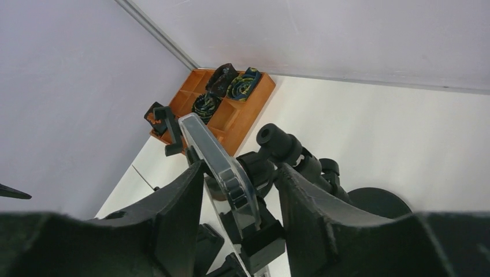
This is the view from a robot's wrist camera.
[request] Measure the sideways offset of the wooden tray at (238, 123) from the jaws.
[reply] Left 10mm.
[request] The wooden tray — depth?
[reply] 570mm.
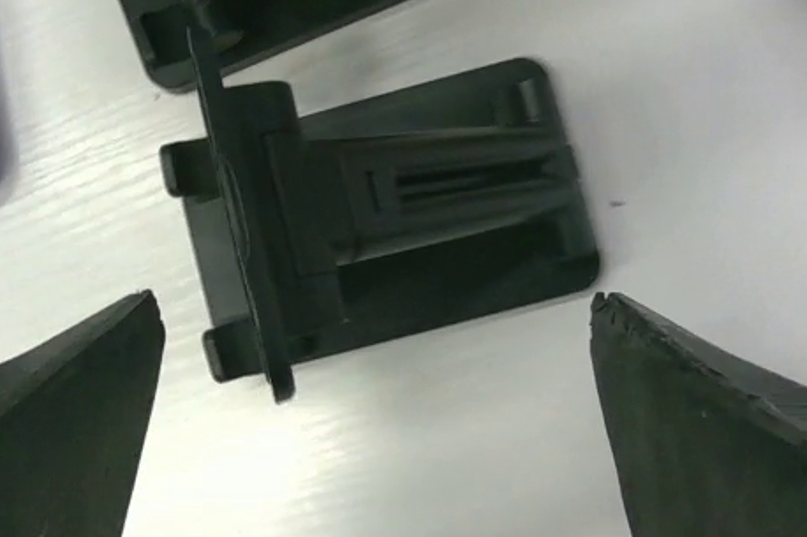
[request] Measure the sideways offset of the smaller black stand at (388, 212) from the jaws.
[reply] Right 3mm.
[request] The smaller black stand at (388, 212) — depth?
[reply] 157mm.
